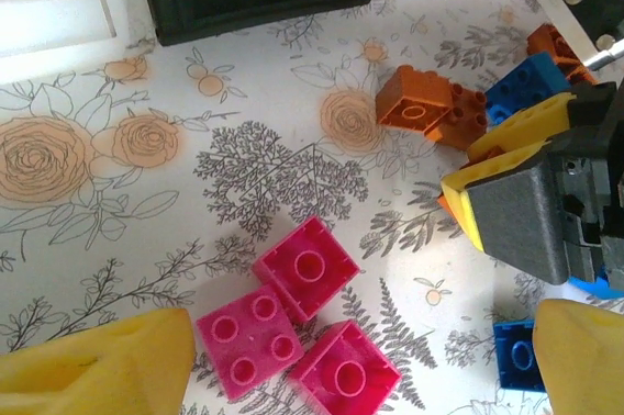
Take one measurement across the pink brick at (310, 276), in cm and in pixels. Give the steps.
Real size ≈ 3.1 cm
Edges: (283, 241), (329, 299)
Size in the image = √((329 - 283)² + (299 - 241)²) = 74 px
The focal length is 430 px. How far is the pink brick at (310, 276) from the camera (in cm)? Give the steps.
Distance = focal length · real size / size in the image = 430 · 3.1 / 74 = 18.0 cm
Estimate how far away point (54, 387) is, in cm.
7.3
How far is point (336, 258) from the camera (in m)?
0.184
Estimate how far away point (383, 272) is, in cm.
21.4
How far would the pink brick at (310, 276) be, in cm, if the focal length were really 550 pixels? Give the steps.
Distance = focal length · real size / size in the image = 550 · 3.1 / 74 = 23.0 cm
